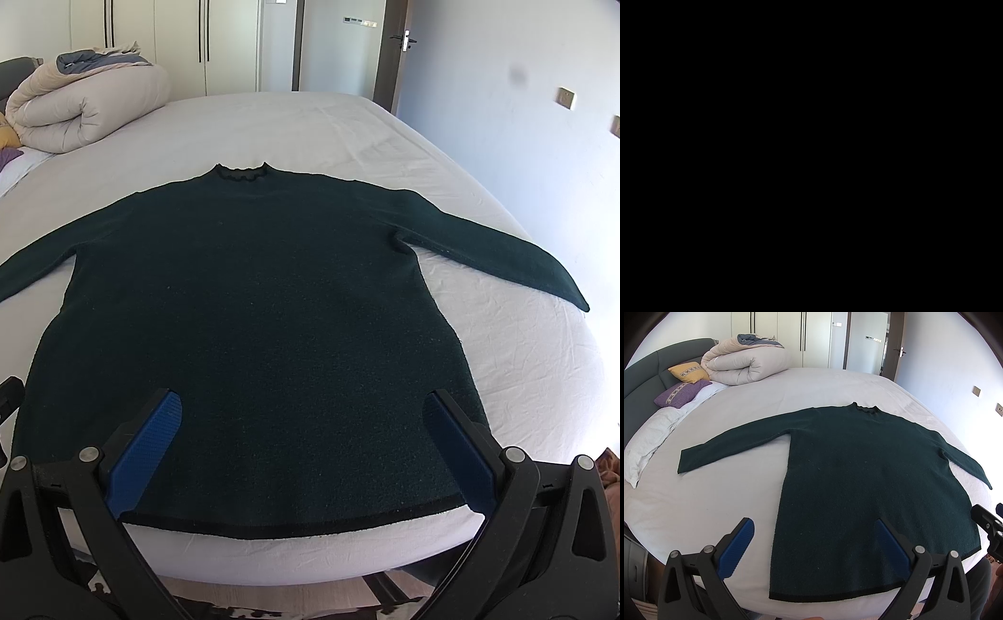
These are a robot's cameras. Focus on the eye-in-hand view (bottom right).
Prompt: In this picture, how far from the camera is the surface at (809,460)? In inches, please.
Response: Approximately 11.3 in.

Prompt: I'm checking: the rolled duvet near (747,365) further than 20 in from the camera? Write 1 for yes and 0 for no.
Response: 1

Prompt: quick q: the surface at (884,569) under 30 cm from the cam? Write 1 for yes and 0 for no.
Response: 1

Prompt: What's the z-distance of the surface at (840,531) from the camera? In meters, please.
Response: 0.192 m or so.

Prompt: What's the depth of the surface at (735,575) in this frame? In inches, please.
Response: I'd say 5.8 in.

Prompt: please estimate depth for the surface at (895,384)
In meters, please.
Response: Around 0.824 m.

